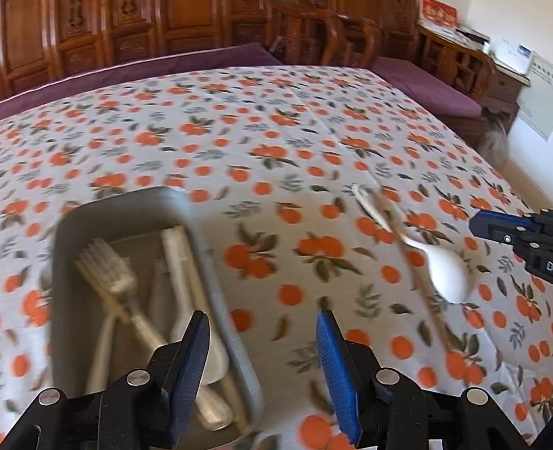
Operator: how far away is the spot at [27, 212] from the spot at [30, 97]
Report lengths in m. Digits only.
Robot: 0.924
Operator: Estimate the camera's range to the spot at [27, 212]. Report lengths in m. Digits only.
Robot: 0.290
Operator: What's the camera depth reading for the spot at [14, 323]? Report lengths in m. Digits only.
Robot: 0.197
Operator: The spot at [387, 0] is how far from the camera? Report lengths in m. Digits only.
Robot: 1.194
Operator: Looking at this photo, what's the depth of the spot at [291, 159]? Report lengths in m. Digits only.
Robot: 0.395
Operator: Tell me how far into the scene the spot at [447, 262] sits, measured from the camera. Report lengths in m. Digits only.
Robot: 0.270
